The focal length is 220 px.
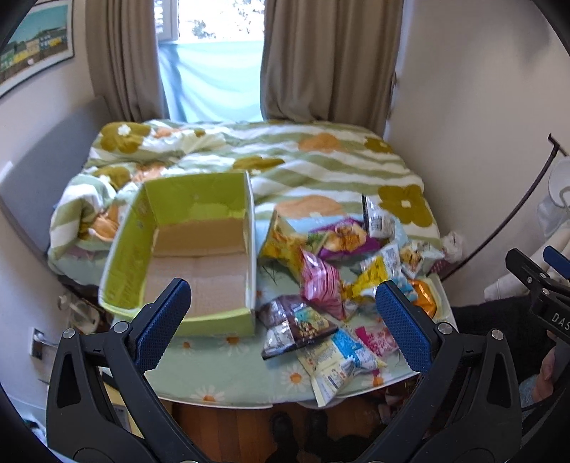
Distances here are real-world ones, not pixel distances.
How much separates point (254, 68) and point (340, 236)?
142.8 centimetres

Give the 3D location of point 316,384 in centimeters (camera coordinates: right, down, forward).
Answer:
(5.2, 26.7, 27.5)

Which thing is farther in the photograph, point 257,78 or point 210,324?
point 257,78

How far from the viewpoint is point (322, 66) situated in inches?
44.11

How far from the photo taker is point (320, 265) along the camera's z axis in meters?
0.39

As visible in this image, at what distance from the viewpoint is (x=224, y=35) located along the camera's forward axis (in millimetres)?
1078

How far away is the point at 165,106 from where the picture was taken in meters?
1.30

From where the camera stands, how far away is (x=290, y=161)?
3.408ft

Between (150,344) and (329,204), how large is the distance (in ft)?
2.77

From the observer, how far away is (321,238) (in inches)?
16.96

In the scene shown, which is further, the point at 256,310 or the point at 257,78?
the point at 257,78

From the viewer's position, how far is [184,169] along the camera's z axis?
0.99m

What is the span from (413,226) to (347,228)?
52.7cm

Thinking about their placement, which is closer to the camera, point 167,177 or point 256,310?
point 256,310

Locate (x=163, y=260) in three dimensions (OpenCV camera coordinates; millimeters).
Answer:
(-272, 95, 436)

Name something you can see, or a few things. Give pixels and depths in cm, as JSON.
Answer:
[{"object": "green box", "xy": [200, 249], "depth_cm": 46.8}]

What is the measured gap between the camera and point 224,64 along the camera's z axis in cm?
124.6

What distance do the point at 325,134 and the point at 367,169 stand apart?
0.33m
